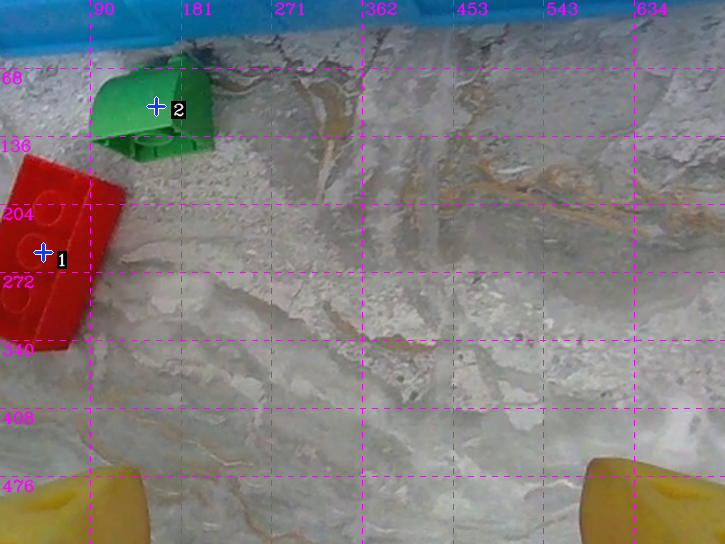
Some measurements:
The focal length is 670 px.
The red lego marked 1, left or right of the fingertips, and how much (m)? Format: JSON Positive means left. {"left_m": 0.112}
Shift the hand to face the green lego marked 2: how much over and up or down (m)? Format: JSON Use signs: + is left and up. {"left_m": 0.067, "up_m": 0.019}
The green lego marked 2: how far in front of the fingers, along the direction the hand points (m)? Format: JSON {"result_m": 0.148}
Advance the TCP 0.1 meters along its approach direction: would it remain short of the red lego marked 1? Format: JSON {"result": true}
